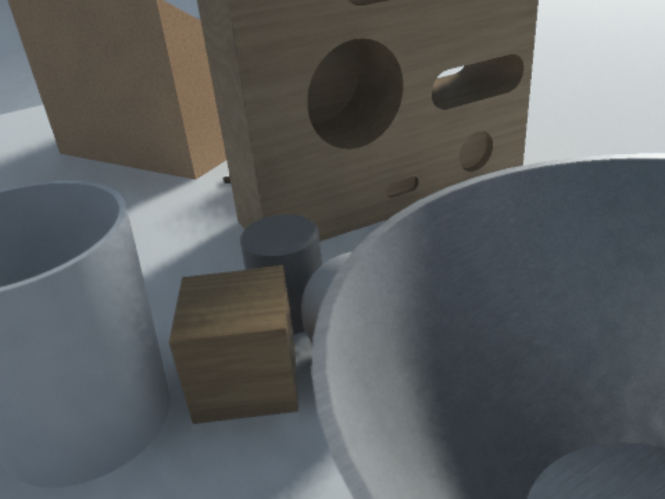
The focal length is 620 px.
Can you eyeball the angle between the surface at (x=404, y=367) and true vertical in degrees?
Roughly 32°.
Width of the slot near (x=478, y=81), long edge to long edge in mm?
Roughly 20 mm.
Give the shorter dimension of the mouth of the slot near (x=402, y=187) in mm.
Roughly 9 mm.
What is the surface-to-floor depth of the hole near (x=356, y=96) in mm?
Roughly 42 mm.
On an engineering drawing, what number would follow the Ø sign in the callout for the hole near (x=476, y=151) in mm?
Roughly 22 mm.
